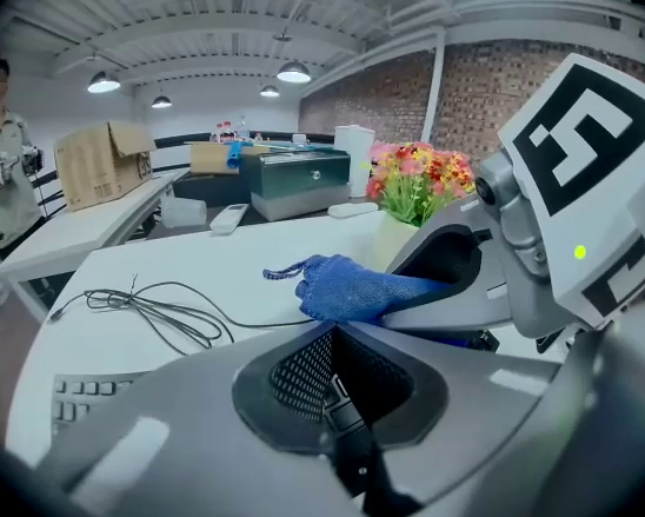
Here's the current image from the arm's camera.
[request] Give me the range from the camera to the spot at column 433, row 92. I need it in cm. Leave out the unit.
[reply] 124.6
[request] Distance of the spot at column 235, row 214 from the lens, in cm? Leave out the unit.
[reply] 34.6
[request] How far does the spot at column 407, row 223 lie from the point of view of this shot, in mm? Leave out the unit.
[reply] 230
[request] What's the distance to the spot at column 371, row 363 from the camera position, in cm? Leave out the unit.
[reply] 7.5
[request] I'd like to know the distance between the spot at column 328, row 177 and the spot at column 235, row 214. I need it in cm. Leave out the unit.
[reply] 22.6
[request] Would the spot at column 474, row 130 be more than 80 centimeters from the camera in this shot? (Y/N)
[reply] Y.
